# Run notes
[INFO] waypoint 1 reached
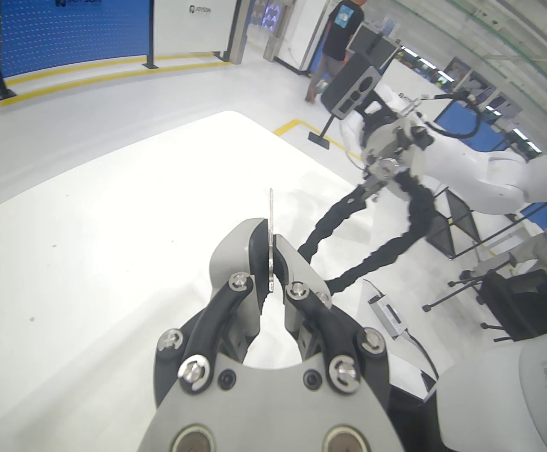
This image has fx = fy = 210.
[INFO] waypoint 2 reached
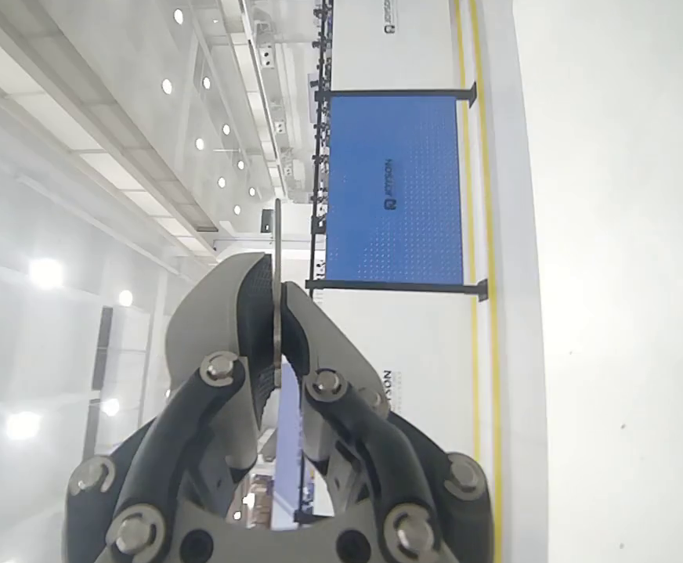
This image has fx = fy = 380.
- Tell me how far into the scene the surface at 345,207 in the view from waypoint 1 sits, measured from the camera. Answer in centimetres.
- Approximately 23.8 centimetres
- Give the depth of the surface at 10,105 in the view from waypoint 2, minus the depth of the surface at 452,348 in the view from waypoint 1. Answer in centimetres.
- 239.3 centimetres
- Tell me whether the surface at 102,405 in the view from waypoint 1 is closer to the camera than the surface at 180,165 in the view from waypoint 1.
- Yes
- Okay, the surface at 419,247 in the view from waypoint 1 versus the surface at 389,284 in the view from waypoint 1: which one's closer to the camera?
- The surface at 389,284 in the view from waypoint 1
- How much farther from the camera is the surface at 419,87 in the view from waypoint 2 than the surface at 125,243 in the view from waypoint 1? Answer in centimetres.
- 257.9 centimetres
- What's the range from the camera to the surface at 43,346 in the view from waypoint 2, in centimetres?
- Approximately 395.2 centimetres
